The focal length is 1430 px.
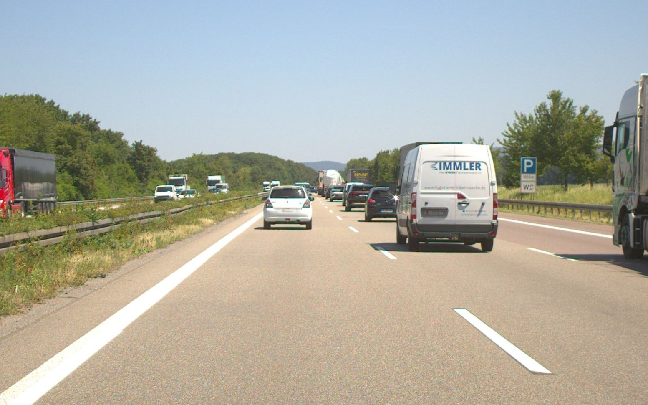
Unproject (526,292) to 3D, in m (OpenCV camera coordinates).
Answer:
(2.91, 1.29, 20.62)

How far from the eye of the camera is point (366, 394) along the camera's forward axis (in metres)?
10.5

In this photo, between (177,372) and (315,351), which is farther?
(315,351)

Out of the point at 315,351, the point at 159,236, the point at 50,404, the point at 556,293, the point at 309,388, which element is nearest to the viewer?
the point at 50,404

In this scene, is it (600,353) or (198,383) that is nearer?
(198,383)

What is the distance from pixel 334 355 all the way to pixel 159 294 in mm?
7275

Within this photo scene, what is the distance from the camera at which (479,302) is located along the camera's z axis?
61.7 ft

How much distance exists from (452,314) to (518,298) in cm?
272

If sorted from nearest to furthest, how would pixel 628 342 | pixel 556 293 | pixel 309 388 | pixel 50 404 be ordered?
pixel 50 404
pixel 309 388
pixel 628 342
pixel 556 293

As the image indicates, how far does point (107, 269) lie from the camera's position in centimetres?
2448

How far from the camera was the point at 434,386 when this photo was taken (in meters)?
11.2

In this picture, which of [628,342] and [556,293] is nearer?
[628,342]

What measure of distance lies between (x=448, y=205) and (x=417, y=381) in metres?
20.4

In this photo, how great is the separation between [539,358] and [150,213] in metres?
26.9

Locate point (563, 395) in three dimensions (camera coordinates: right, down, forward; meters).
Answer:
(1.77, 1.41, 10.56)

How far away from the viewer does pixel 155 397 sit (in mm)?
10236

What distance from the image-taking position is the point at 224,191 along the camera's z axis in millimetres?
72824

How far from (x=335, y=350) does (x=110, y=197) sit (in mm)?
22681

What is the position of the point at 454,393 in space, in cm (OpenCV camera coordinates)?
(96, 140, 1057)

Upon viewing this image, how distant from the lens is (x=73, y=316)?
53.8 feet

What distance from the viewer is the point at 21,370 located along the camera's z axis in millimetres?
11685

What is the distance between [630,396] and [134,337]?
18.0 ft

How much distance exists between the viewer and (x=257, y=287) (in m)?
21.1
